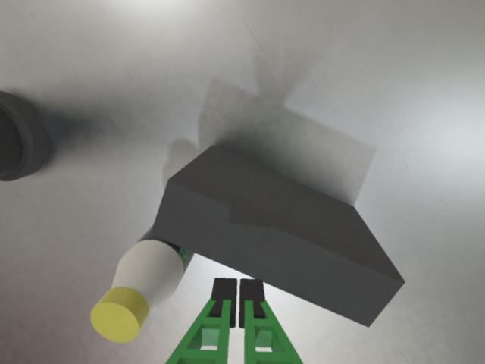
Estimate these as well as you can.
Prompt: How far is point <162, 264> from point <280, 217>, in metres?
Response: 0.088

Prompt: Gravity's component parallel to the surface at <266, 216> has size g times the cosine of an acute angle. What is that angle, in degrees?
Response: 0

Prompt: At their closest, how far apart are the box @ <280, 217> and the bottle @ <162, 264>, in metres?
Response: 0.024

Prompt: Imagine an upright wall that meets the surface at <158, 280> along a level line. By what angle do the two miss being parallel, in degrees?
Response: 20

